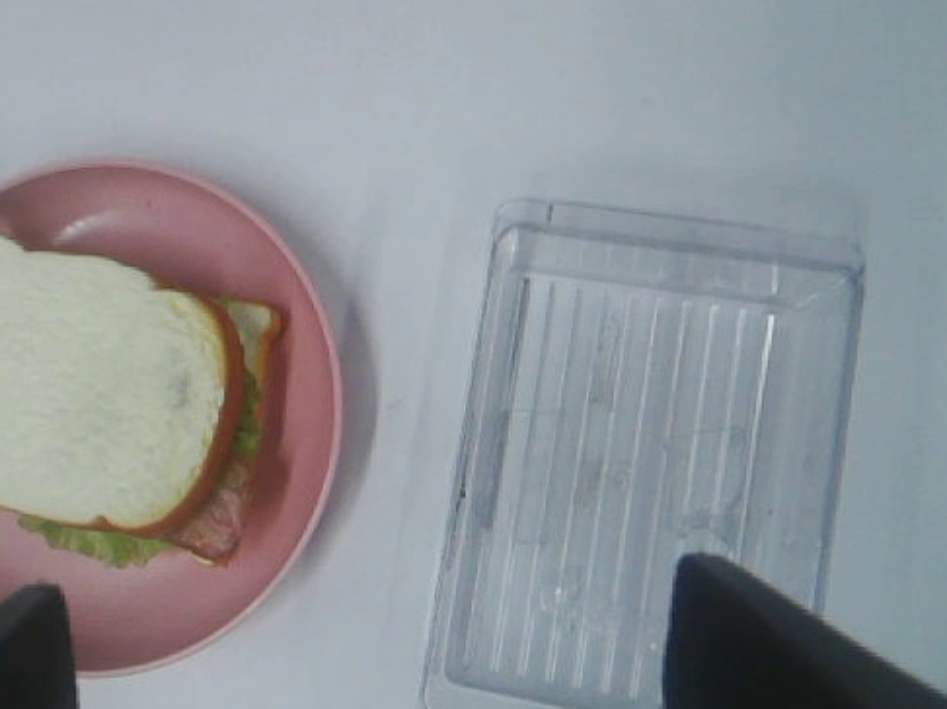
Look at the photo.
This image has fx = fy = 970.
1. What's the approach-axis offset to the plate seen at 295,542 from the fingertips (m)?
0.236 meters
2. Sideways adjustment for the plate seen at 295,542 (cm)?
left: 1.7 centimeters
